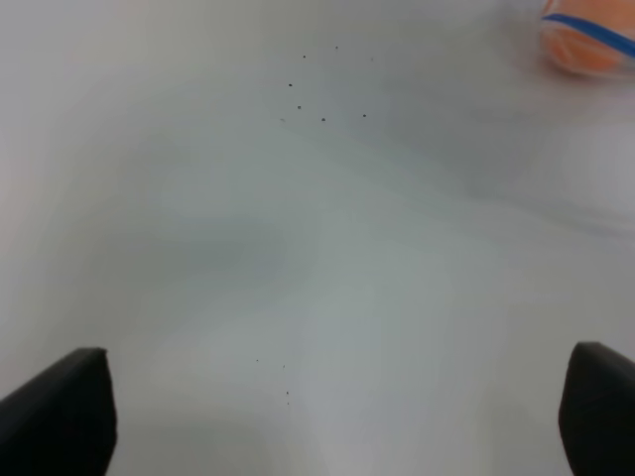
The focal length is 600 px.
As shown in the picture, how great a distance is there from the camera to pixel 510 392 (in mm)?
387

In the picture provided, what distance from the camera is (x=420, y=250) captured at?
448mm

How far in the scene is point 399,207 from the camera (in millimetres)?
466

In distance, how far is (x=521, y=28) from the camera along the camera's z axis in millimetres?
553

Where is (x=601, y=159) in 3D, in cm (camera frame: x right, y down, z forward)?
(22.5, -6.7, 49.0)

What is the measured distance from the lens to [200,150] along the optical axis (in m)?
0.487

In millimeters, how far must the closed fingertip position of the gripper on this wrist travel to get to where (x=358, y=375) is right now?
275

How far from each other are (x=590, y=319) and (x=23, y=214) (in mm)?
420

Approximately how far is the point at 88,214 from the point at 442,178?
27.5 cm

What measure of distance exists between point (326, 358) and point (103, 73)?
1.037 feet

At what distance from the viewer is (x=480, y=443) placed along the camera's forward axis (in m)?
0.366

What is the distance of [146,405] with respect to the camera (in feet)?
0.367

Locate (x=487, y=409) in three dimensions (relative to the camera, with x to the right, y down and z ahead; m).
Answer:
(0.103, 0.105, 0.380)

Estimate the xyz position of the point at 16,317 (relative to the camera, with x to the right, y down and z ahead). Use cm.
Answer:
(-20.8, 5.2, 41.2)

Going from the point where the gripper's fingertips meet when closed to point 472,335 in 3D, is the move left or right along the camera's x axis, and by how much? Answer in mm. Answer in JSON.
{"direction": "right", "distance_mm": 98}

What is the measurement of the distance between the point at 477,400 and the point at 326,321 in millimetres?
110

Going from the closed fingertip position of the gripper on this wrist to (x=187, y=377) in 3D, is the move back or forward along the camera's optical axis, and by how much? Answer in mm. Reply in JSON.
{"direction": "forward", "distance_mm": 266}

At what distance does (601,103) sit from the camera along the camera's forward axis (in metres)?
0.516

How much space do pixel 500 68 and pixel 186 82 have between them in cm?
27.2

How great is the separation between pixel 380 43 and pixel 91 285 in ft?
1.046

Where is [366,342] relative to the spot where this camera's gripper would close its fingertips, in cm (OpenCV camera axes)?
(2.6, 3.8, 28.2)

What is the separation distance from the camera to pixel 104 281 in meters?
0.430
